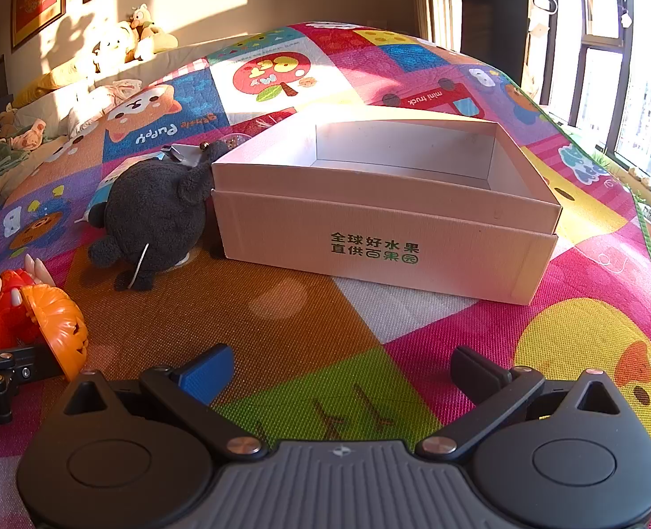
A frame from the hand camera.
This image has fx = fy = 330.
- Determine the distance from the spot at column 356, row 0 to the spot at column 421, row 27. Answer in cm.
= 44.4
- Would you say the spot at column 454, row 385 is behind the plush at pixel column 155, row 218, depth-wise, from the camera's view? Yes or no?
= no
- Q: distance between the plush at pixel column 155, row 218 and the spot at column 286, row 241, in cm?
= 7.9
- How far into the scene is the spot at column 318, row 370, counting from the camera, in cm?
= 14.8
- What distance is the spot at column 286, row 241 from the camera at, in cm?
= 19.3
